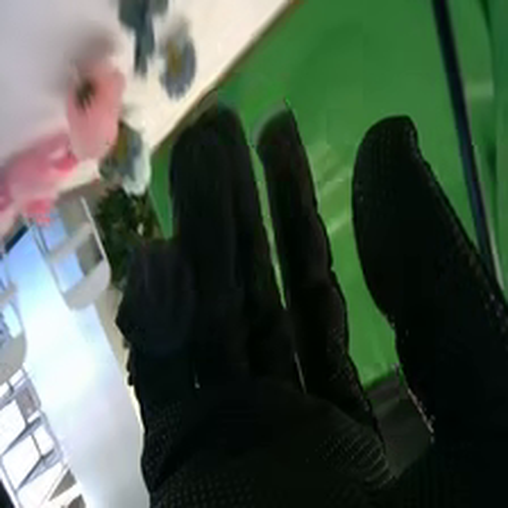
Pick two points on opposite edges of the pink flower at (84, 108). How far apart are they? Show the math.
True size ≈ 3.5 cm
Edges: (66, 107), (118, 112)
Size in pixels = √((118 - 66)² + (112 - 107)²) = 52 px
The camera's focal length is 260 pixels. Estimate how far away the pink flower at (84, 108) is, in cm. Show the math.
Depth = focal length × true size / size in pixels = 260 × 3.5 / 52 = 17.5 cm
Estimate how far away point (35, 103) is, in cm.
17.2
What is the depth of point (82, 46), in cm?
16.4
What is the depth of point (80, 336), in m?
2.717
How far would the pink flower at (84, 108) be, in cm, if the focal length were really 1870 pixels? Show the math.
Depth = focal length × true size / size in pixels = 1870 × 3.5 / 52 = 125.9 cm
